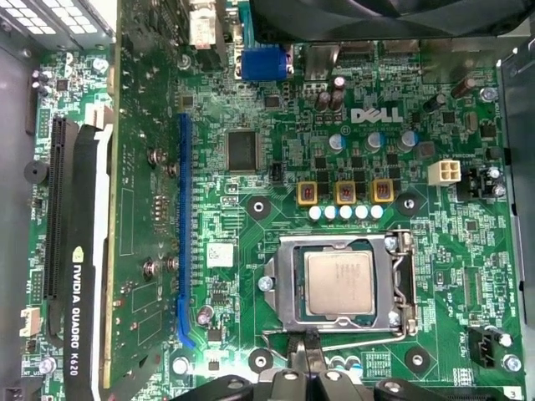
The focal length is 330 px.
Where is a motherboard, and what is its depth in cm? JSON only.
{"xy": [335, 206], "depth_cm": 16.2}
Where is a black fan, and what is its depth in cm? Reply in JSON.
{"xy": [281, 21], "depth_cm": 11.0}
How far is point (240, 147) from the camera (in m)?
0.169
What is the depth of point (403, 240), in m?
0.161
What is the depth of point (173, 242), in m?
0.146
